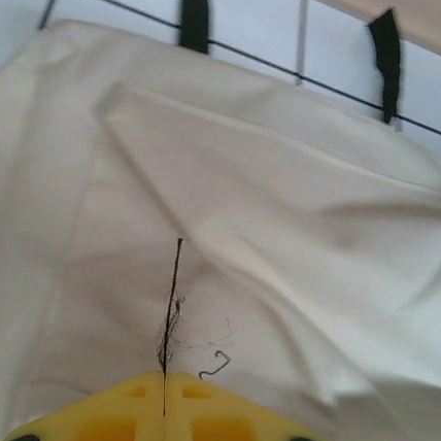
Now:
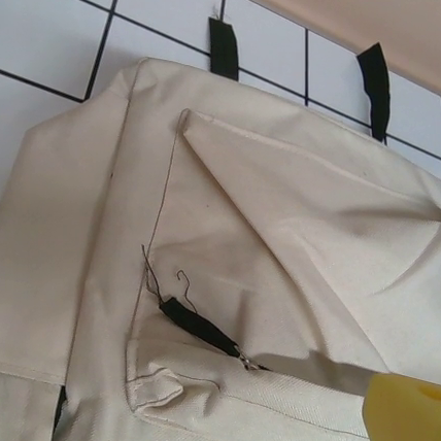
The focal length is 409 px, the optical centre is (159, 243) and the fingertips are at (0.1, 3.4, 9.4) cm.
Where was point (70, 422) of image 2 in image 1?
out of view
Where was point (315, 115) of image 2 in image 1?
[294, 90]
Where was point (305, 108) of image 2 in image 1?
[285, 83]
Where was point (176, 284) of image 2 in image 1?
[92, 309]
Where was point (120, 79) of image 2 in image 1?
[31, 48]
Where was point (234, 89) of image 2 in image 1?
[183, 57]
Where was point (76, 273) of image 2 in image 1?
out of view
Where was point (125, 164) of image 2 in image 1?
[30, 157]
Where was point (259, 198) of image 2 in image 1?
[203, 198]
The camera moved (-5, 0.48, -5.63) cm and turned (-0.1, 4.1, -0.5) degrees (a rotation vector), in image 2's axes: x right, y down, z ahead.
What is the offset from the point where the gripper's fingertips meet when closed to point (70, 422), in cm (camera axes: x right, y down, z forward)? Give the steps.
In image 1: out of view, so can't triangulate
Depth by eye ~ 20.2 cm
Right of the camera = (x - centre x) * depth / focal length = (70 - 159) * 20.2 / 409 = -4.4 cm
Down from the camera = (y - centre y) * depth / focal length = (422 - 243) * 20.2 / 409 = 8.8 cm
Offset = (right, down, depth) - fingertips = (-4.4, 8.8, 20.2) - (0.1, 3.4, 9.4) = (-4.5, 5.4, 10.8) cm
Would closing now pinch that exact spot? no
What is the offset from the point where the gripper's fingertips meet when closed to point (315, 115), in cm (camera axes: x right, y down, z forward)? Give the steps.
In image 1: (294, 90)
Lens distortion: small
Corrected for the turn = (294, 90) rotated by (0.1, -4.1, 0.5) degrees = (264, 93)
Parallax in x = 264 - 315 = -51 px
Pixels from centre = 264 - 159 = 105 px
Depth = (focal length * move right - pixels from centre * move ahead) / parallax = (409 * (-5) - 105 * (-5.63)) / (-51) = (-2045 - (-591.15)) / (-51) = -1453.85 / (-51) = 28.5 cm
Right of the camera = (x - centre x) * depth / focal length = (315 - 159) * 28.5 / 409 = 10.9 cm
Down from the camera = (y - centre y) * depth / focal length = (115 - 243) * 28.5 / 409 = -8.9 cm
Offset = (right, down, depth) - fingertips = (10.9, -8.9, 28.5) - (0.1, 3.4, 9.4) = (10.8, -12.3, 19.1) cm
Would closing now pinch that exact spot? no
